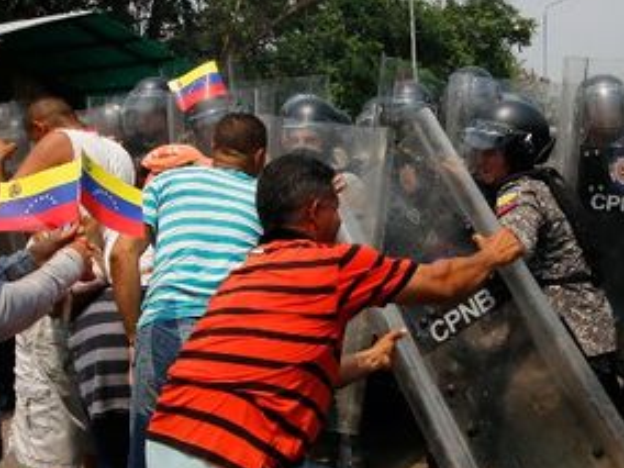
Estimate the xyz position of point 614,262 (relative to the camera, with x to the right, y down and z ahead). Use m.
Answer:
(1.58, 0.15, 4.53)

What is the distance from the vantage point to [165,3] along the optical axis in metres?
21.9

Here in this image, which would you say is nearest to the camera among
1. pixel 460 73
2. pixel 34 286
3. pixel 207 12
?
pixel 34 286

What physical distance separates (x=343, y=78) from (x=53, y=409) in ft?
69.4

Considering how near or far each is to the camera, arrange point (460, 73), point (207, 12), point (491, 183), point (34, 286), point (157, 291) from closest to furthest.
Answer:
1. point (34, 286)
2. point (157, 291)
3. point (491, 183)
4. point (460, 73)
5. point (207, 12)

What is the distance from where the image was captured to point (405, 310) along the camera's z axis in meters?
3.24

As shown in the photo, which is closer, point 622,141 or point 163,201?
point 163,201

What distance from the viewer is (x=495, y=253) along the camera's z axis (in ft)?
8.79

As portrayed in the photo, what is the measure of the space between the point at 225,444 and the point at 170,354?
2.57 feet

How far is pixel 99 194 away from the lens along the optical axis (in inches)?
103

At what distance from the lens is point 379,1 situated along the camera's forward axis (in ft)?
94.2

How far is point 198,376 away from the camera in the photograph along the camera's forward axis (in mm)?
2295

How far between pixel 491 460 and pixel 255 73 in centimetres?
1938

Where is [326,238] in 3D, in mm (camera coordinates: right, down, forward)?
(43, 13, 2538)

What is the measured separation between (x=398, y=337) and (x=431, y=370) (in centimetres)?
39

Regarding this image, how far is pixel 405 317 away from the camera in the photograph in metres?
3.24

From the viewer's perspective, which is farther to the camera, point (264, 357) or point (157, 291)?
point (157, 291)

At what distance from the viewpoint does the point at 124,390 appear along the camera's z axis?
3365 millimetres

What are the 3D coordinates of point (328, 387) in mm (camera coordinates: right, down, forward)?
(46, 418, 2396)

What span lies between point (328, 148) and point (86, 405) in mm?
1583

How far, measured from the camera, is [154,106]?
6.56m

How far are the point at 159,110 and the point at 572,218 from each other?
3727 mm

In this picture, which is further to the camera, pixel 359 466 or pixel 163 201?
pixel 359 466
